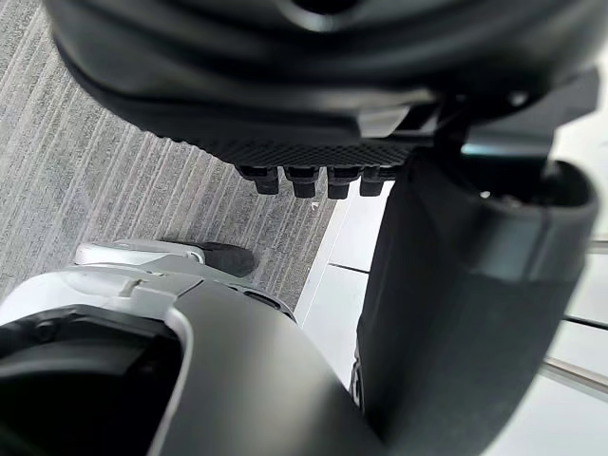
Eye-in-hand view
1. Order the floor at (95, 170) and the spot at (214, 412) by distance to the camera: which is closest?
the spot at (214, 412)
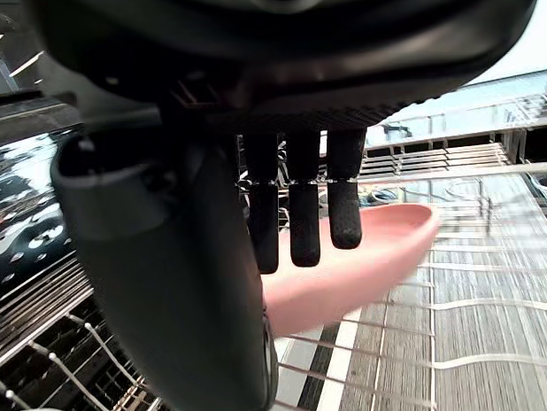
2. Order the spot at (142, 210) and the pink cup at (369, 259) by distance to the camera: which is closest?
the spot at (142, 210)
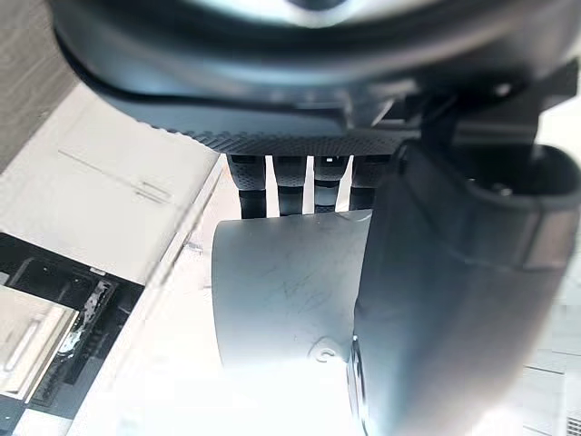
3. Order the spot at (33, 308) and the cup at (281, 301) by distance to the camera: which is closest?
the cup at (281, 301)
